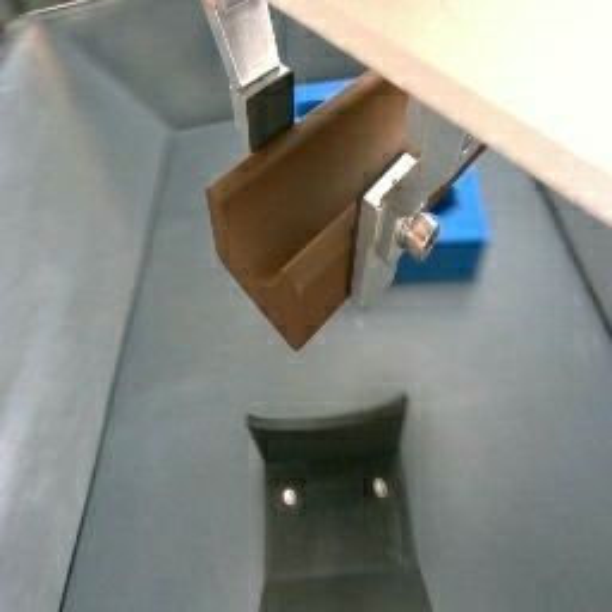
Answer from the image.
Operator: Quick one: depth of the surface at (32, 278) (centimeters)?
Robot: 37.9
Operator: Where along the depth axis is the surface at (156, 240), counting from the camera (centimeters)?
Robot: 48.7
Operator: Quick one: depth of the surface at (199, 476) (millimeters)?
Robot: 340
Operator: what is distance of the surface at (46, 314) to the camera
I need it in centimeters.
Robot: 37.4
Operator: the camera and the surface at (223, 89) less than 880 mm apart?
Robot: Yes.
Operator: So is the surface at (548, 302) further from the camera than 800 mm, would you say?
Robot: No.
